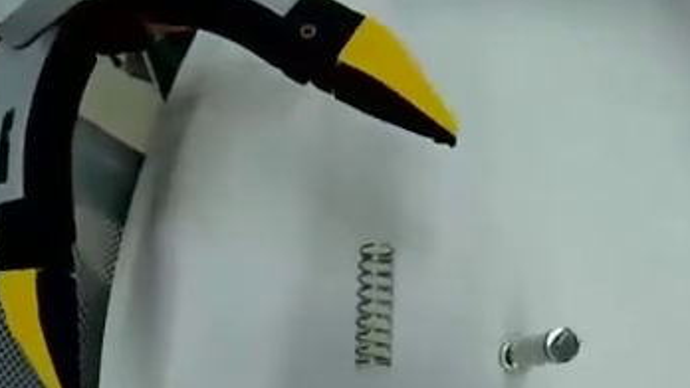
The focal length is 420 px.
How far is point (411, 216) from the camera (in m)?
0.196
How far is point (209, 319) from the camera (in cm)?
17.9
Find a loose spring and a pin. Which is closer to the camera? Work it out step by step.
Loose spring: at (373, 305), depth ≈ 18.0 cm
Pin: at (534, 349), depth ≈ 13.2 cm
Comparison: 13.2 < 18.0
Closer: pin
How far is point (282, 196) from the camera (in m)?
0.200
